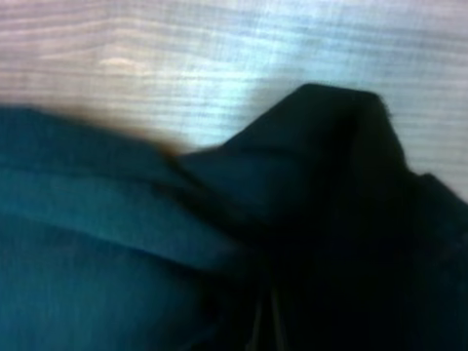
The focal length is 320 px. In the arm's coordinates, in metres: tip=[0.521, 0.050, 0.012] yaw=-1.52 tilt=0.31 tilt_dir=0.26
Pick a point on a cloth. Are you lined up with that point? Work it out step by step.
Cloth: pixel (127, 244)
Where the gripper would land: (269, 265)
Gap right in the image ≈ -0.053 m
Gap up in the image ≈ 0.006 m
Image right, in the arm's axes = (cos(yaw), sin(yaw)) = (cos(-1.52), sin(-1.52)) = (0.051, -0.999)
Image up, in the arm's axes = (-sin(yaw), cos(yaw)) = (0.999, 0.051)
Move = gap right · image right + gap up · image up = -0.053 · (0.051, -0.999) + 0.006 · (0.999, 0.051) = (0.003, 0.053) m
Goal = tip + move = (0.521, 0.050) + (0.003, 0.053) = (0.524, 0.103) m
Length of the move = √(0.003² + 0.053²) = 0.053 m
Lined up (within 0.02 m)? 0.053 ≥ 0.02, so no
